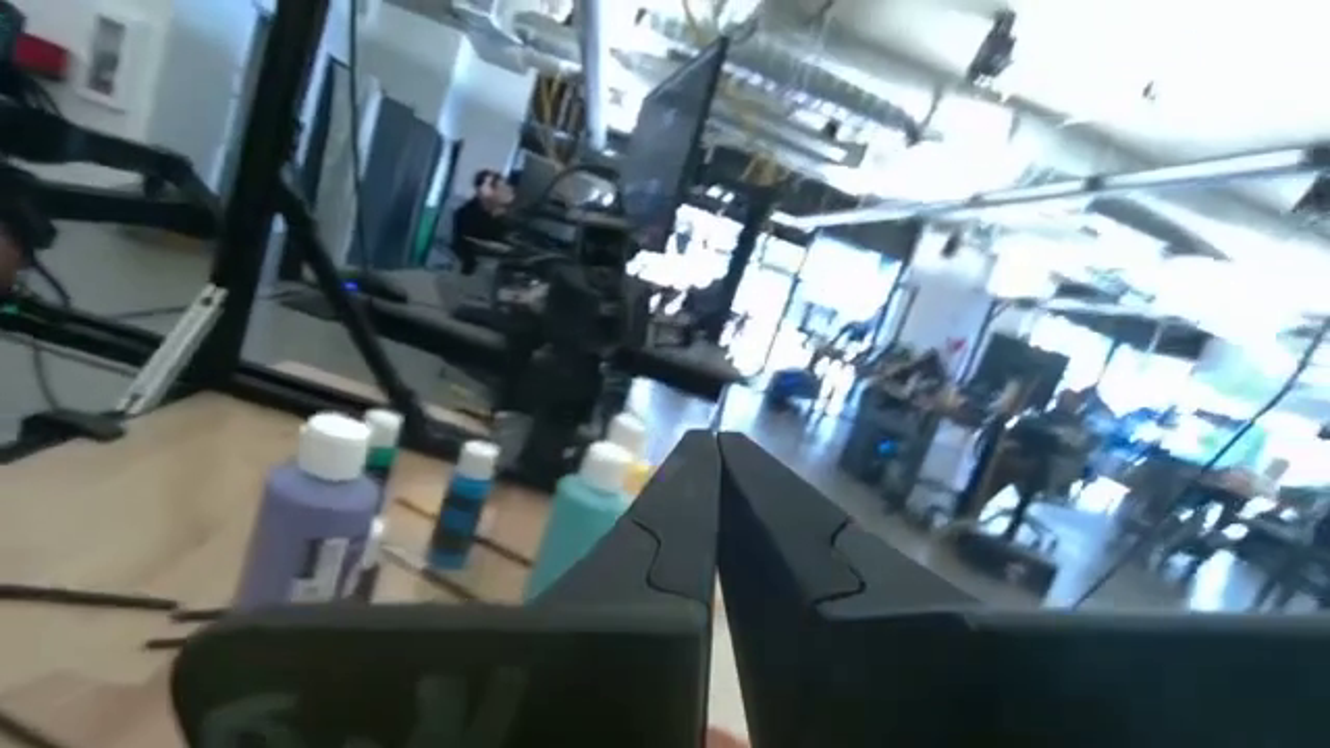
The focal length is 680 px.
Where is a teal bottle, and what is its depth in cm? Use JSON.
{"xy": [589, 510], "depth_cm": 40.1}
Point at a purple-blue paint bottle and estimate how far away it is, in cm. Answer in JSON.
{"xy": [321, 495], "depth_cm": 29.6}
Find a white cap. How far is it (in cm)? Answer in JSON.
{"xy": [335, 435], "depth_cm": 29.7}
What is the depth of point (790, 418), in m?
5.217
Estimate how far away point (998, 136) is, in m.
4.390
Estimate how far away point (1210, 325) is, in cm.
464.0
